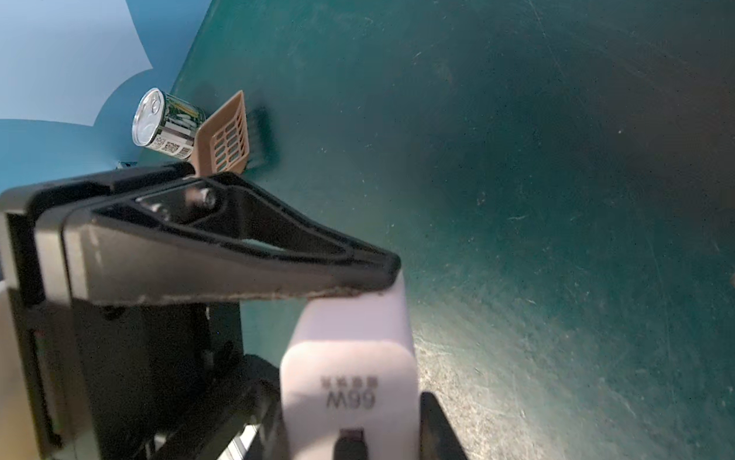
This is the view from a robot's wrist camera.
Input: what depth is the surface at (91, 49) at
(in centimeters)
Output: 54 centimetres
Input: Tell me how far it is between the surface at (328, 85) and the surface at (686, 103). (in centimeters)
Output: 29 centimetres
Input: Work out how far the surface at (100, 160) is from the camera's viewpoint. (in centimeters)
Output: 62 centimetres
